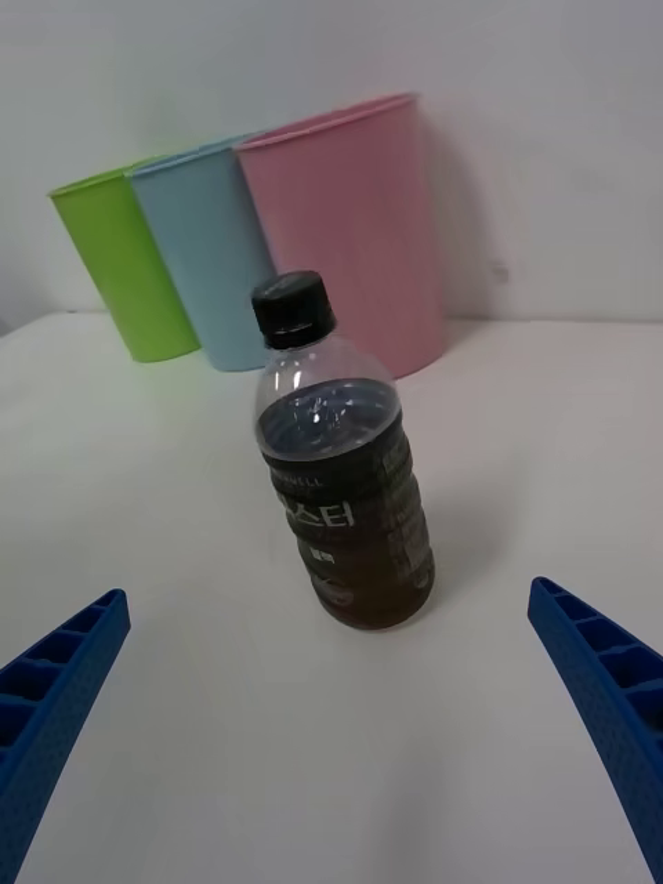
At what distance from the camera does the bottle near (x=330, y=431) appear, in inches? Roughly 9.0 in.
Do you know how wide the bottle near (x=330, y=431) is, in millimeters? Just about 62 mm.
